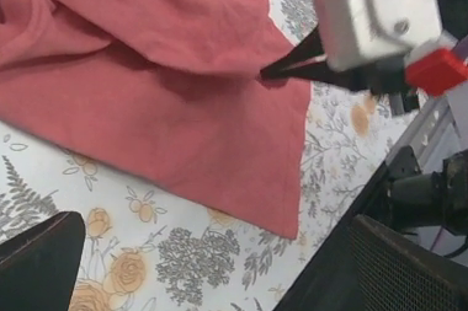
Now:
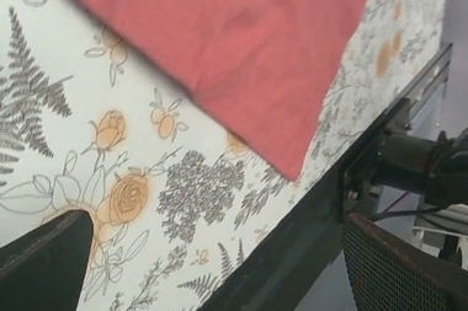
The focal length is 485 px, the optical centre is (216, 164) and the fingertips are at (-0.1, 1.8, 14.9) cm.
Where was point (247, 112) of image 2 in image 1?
[219, 189]
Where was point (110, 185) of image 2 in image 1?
[108, 263]
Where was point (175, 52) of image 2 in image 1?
[131, 156]
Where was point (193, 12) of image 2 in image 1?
[137, 126]
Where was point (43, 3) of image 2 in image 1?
[25, 148]
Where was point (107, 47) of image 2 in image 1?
[79, 165]
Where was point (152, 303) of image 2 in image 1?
out of view
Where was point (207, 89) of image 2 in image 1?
[169, 177]
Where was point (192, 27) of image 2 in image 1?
[140, 136]
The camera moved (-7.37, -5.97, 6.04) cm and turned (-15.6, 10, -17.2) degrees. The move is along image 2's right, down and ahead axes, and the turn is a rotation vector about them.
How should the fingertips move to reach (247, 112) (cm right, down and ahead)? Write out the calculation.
In image 1: (219, 189)
Lens distortion: small
Without the rotation = (219, 189) rotated by (15.6, -10, 17.2) degrees = (146, 43)
Parallax in x = 146 - 247 = -101 px
Pixels from centre = 146 - 216 = -70 px
Depth = (focal length * move right - pixels from centre * move ahead) / parallax = (485 * (-7.37) - (-70) * 6.04) / (-101) = (-3574.45 - (-422.8)) / (-101) = -3151.65 / (-101) = 31.2 cm
Right of the camera = (x - centre x) * depth / focal length = (247 - 216) * 31.2 / 485 = 2.0 cm
Down from the camera = (y - centre y) * depth / focal length = (112 - 164) * 31.2 / 485 = -3.3 cm
From the fingertips = (right, down, depth) - fingertips = (2.0, -3.3, 31.2) - (-0.1, 1.8, 14.9) = (2.1, -5.1, 16.3) cm
If I closed now, would that point be between the fingertips? no
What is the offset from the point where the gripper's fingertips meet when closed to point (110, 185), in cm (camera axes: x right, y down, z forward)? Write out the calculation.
In image 1: (108, 263)
Lens distortion: small
Without the rotation = (108, 263) rotated by (15.6, -10, 17.2) degrees = (11, 82)
Parallax in y = 82 - 185 = -103 px
Pixels from centre = 82 - 164 = -82 px
Depth = (focal length * move down - pixels from centre * move ahead) / parallax = (485 * (-5.97) - (-82) * 6.04) / (-103) = (-2895.45 - (-495.28)) / (-103) = -2400.17 / (-103) = 23.3 cm
Right of the camera = (x - centre x) * depth / focal length = (110 - 216) * 23.3 / 485 = -5.1 cm
Down from the camera = (y - centre y) * depth / focal length = (185 - 164) * 23.3 / 485 = 1.0 cm
From the fingertips = (right, down, depth) - fingertips = (-5.1, 1.0, 23.3) - (-0.1, 1.8, 14.9) = (-5.0, -0.8, 8.4) cm
If I closed now, would that point be between the fingertips? no
